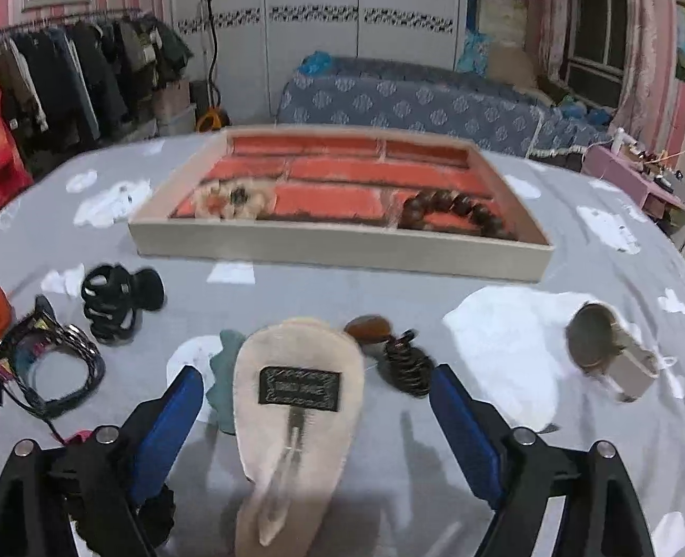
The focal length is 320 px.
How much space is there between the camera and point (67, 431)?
4.51 inches

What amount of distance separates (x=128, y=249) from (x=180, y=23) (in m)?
3.659

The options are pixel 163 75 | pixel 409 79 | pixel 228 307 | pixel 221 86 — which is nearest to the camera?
pixel 228 307

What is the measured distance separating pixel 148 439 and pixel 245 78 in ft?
11.820

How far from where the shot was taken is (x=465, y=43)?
8.338ft

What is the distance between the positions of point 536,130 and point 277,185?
62.96 inches

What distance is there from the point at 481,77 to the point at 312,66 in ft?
6.124

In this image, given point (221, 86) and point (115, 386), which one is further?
point (221, 86)

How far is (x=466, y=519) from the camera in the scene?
10.5cm

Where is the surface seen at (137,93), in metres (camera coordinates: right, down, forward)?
(-1.294, -1.220, 1.546)

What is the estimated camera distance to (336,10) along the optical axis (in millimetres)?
2386

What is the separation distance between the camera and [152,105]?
204.3 cm

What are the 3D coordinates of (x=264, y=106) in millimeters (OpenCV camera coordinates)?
(-793, -1835, 3042)

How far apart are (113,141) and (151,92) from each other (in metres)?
0.448

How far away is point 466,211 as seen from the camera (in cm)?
28.2

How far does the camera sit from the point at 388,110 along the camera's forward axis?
130.9cm

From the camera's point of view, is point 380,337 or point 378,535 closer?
point 378,535

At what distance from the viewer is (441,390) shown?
10.1 centimetres

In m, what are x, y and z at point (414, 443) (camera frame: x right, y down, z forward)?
(0.035, 0.076, 0.136)

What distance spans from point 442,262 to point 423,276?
0.017 metres

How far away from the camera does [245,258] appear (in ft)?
0.745

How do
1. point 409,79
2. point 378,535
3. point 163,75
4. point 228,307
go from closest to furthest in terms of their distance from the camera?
point 378,535
point 228,307
point 163,75
point 409,79
